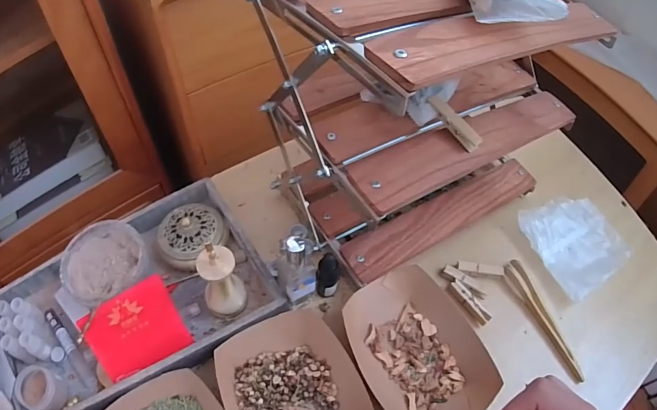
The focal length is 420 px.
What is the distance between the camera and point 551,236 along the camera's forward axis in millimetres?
489

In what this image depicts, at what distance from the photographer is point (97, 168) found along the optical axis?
2.153 ft

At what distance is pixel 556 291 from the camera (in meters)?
0.46

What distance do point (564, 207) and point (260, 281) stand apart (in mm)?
422

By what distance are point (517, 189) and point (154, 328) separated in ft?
1.50

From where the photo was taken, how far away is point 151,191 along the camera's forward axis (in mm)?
723

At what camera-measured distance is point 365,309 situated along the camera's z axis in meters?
0.42

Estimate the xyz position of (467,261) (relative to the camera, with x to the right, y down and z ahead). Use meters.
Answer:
(0.162, 0.060, 0.467)

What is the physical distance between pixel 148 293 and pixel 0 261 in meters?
0.44

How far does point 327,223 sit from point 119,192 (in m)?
0.42

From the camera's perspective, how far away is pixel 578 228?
0.51 m

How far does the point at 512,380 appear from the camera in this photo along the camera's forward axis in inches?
15.34

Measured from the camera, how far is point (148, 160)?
643 millimetres

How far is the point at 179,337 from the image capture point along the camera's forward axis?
0.38 metres

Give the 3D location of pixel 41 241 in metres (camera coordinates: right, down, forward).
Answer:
(-0.501, 0.049, 0.618)

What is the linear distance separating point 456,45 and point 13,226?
2.367 ft

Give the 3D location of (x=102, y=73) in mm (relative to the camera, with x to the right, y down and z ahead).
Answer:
(-301, -195, 507)
